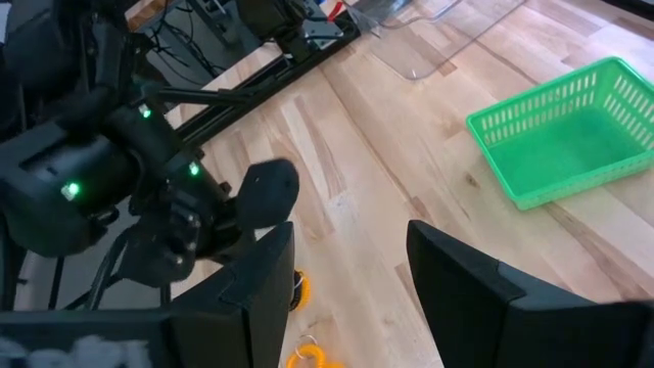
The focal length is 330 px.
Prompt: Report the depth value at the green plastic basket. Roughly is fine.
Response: 36 cm

